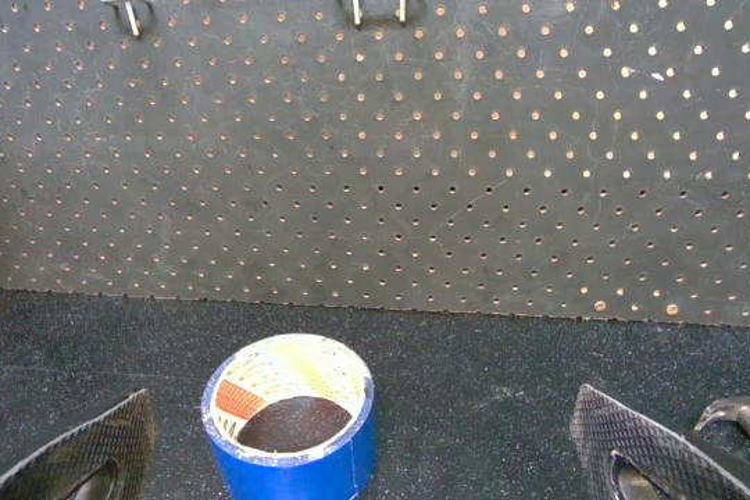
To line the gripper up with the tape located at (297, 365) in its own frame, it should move 4.4 cm left and 12.0 cm down.
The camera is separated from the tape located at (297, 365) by 28.2 cm.
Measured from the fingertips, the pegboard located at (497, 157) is 24.7 cm away.
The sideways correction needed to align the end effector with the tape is 4.4 cm left.
